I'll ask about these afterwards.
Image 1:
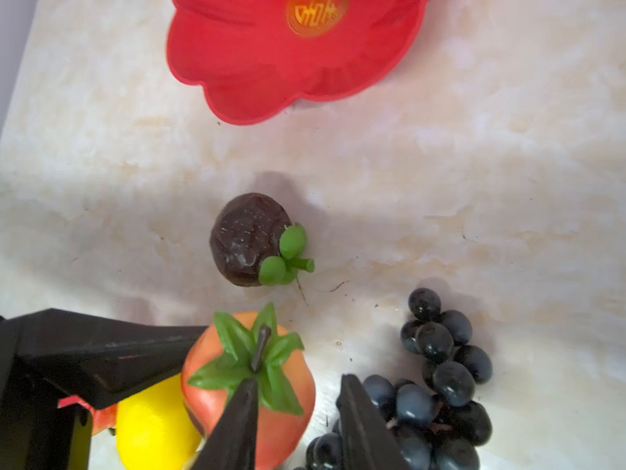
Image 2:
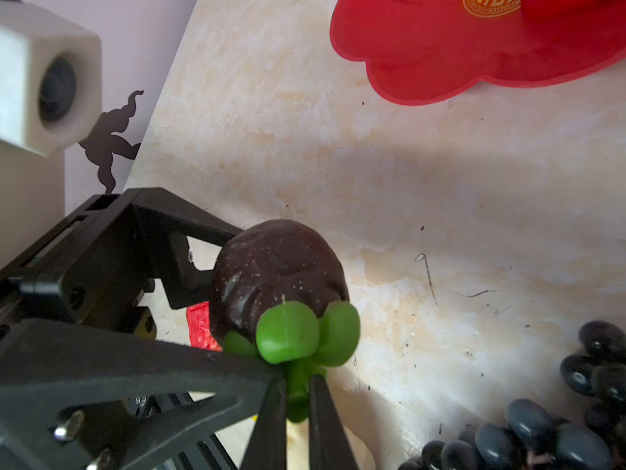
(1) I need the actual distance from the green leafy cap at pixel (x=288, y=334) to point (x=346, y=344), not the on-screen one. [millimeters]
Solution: approximately 24 mm
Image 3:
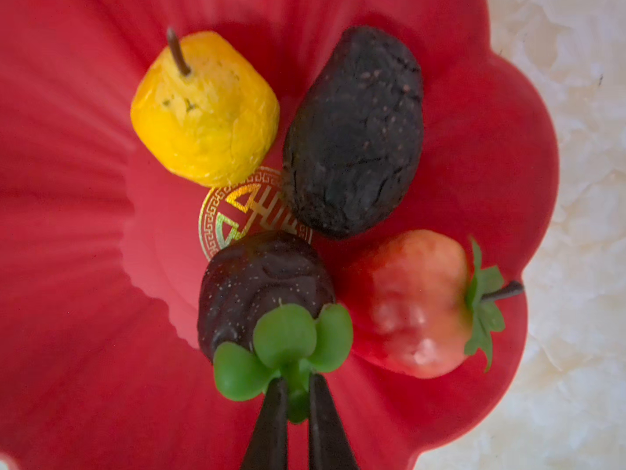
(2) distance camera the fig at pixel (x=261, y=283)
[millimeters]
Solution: approximately 105 mm
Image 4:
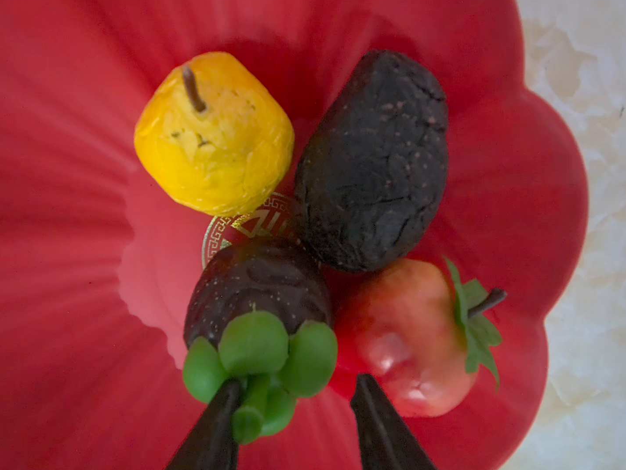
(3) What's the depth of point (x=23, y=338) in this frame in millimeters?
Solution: approximately 107 mm
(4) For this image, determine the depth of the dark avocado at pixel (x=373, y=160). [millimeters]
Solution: approximately 98 mm
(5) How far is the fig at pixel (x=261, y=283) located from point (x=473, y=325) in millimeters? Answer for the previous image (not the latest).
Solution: approximately 85 mm
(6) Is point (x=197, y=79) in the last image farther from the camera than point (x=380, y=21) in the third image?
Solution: no
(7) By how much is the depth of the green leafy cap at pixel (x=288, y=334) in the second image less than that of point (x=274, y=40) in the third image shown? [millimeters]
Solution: 37 mm
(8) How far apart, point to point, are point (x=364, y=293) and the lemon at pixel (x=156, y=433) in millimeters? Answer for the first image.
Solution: approximately 160 mm
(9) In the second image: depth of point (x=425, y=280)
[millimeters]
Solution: approximately 222 mm
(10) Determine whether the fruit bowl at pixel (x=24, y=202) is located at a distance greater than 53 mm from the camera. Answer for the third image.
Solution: yes
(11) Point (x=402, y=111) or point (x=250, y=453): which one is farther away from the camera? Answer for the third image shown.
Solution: point (x=402, y=111)
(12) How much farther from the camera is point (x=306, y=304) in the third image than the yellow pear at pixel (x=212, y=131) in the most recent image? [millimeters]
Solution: 24 mm
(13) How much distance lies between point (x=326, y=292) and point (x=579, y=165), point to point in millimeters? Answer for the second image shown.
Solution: approximately 183 mm
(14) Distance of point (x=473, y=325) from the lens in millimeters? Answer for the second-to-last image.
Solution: approximately 121 mm
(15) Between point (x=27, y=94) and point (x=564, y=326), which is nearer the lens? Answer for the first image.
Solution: point (x=564, y=326)
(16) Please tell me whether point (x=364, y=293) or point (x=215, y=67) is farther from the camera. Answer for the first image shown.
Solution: point (x=215, y=67)
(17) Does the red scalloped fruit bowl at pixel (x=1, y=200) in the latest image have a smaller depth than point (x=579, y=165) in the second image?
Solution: yes
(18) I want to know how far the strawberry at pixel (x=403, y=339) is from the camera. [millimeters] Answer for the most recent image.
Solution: approximately 114 mm
